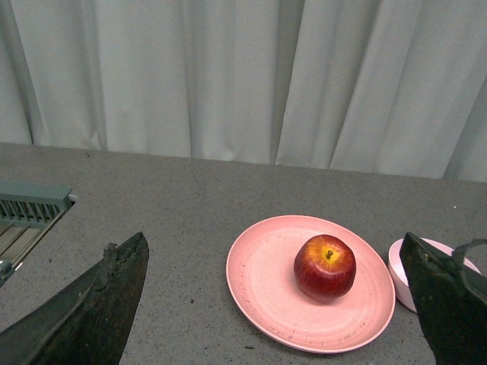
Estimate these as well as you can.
Q: What is the projected distance from the fingertips to the apple along the approach direction in centimeters?
A: 19.5 cm
Q: on the wrist cam picture how far up or down is the apple from where the fingers aim
Measure in centimeters.
A: down: 20.0 cm
Q: how far left-right is the apple relative to the hand
Measure in centimeters.
A: right: 9.1 cm
